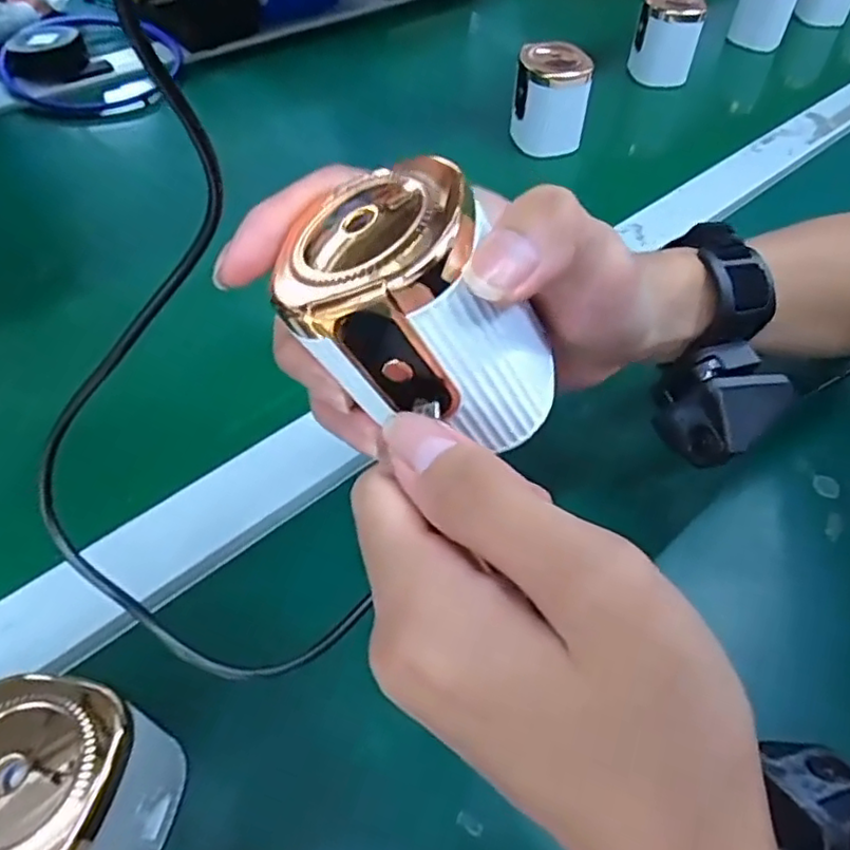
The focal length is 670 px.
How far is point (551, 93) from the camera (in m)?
0.520
